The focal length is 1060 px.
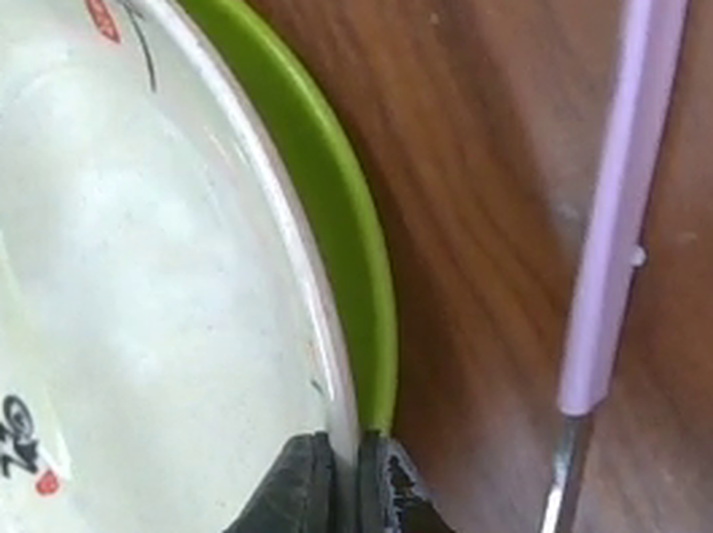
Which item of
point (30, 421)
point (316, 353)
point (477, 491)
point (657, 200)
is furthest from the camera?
point (30, 421)

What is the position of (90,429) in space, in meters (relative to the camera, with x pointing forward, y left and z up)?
(0.219, 0.055, -0.034)

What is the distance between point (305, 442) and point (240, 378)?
54 mm

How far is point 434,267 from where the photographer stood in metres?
0.195

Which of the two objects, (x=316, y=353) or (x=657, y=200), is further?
(x=657, y=200)

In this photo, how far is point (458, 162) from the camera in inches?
7.45

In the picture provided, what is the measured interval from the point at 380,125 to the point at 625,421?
6.9 centimetres

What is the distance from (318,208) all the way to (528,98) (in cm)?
4.0

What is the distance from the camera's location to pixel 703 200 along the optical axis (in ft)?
0.568

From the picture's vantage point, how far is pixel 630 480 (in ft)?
0.609

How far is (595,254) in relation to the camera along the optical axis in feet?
0.534

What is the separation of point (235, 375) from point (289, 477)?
0.233 ft

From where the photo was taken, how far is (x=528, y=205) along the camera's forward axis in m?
0.185

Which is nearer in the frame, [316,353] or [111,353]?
[316,353]

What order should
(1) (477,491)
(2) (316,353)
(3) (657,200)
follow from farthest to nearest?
(1) (477,491) → (3) (657,200) → (2) (316,353)

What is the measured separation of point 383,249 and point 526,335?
30 millimetres

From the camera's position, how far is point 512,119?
18.4 centimetres

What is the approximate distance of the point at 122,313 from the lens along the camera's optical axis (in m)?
0.211

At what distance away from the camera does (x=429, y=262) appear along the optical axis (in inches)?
7.67

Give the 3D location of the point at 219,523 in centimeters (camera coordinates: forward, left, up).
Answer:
(20.1, 2.6, -5.0)

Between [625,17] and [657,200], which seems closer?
[625,17]

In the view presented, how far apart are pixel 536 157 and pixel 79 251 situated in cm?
9.3

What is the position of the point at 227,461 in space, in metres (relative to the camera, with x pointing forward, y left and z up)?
(0.197, 0.024, -0.037)
